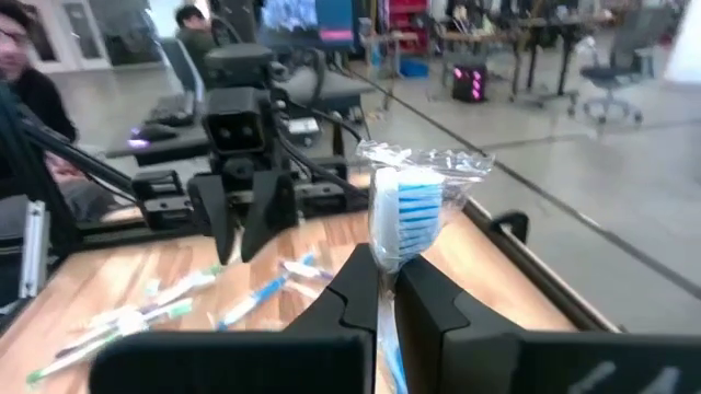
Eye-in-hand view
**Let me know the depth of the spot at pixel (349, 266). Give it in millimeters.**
87 mm

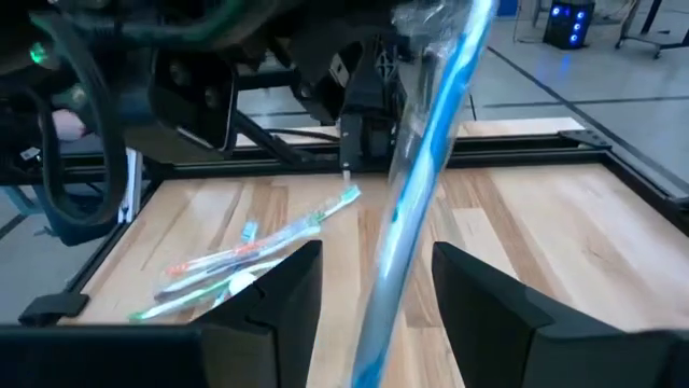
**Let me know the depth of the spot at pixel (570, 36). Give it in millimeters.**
4003 mm

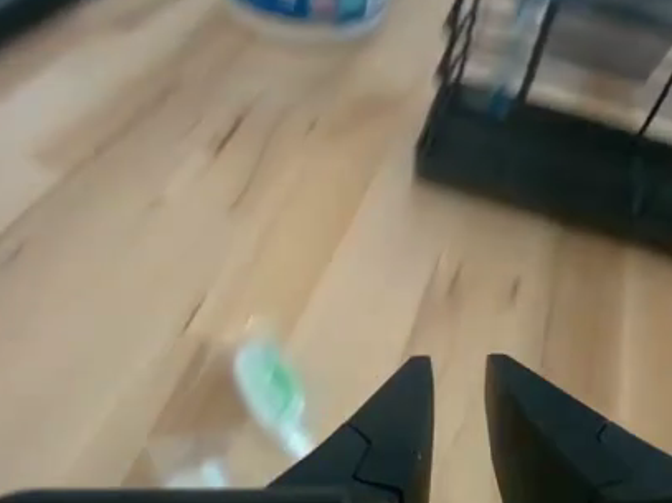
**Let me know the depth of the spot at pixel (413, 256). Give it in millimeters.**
240 mm

